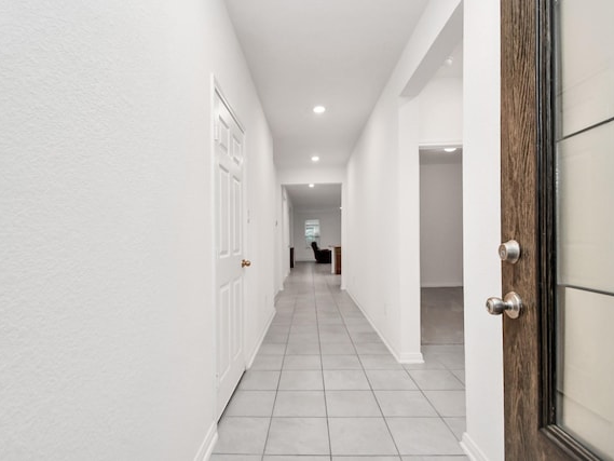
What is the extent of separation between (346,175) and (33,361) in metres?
6.68

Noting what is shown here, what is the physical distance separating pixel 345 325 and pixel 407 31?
321cm

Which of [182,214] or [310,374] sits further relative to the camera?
[310,374]

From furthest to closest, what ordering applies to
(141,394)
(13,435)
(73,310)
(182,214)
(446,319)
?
(446,319), (182,214), (141,394), (73,310), (13,435)

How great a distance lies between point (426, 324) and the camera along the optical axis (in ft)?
13.8

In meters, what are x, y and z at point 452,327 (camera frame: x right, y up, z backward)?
(1.77, -1.18, -4.05)

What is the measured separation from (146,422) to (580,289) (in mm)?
1243

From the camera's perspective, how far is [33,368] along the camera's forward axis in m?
0.60

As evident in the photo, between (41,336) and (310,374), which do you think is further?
(310,374)

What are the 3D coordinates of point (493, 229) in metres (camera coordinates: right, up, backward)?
(0.82, 0.01, -1.47)

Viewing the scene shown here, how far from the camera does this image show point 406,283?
297cm

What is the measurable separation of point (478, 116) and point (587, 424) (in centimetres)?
132

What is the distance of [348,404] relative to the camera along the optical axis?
2.19 metres

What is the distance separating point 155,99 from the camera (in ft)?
3.80

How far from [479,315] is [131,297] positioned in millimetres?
1512

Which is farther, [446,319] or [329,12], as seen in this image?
[446,319]

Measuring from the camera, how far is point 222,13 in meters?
2.11

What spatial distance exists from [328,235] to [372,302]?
11616 millimetres

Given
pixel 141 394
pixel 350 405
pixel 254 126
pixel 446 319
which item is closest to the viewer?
pixel 141 394

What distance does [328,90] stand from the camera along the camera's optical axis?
3533 millimetres

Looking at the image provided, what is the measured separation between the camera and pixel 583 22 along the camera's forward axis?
27.4 inches

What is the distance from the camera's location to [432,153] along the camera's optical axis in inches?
248

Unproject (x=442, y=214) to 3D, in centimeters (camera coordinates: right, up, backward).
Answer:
(295, 35, -723)
